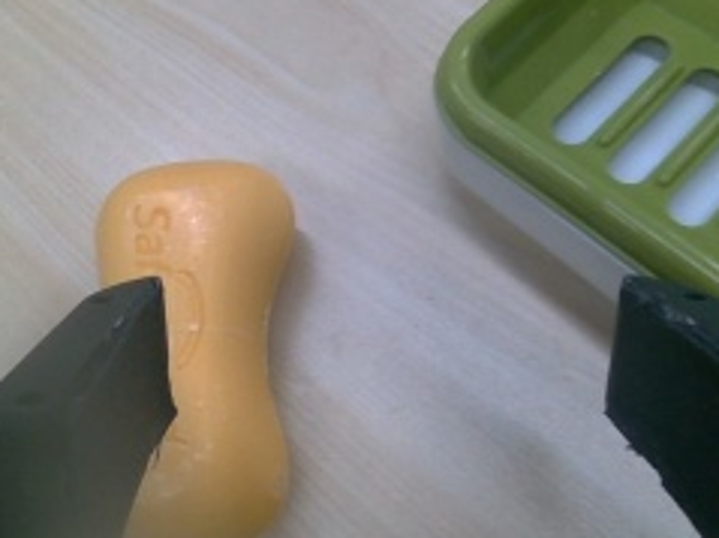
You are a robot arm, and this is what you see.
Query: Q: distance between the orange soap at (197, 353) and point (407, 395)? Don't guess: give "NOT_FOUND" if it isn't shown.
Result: I get 5.3 cm.
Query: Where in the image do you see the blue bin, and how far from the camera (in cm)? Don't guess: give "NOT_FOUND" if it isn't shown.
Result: NOT_FOUND
